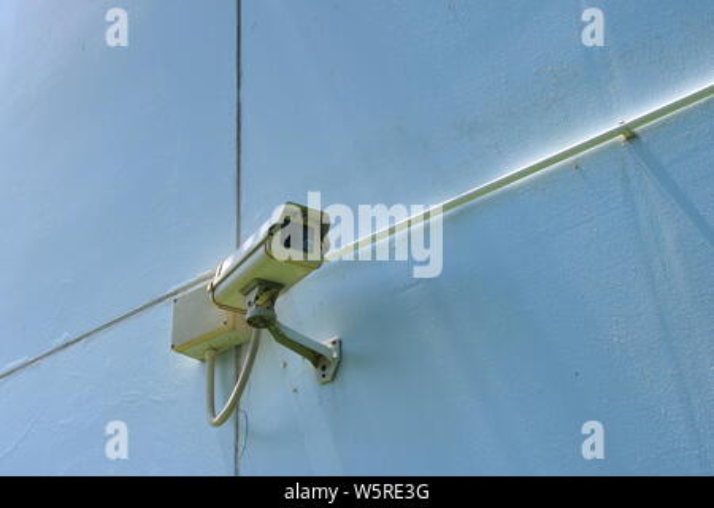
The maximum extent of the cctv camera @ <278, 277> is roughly 0.35m.
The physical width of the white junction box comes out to 0.17m.
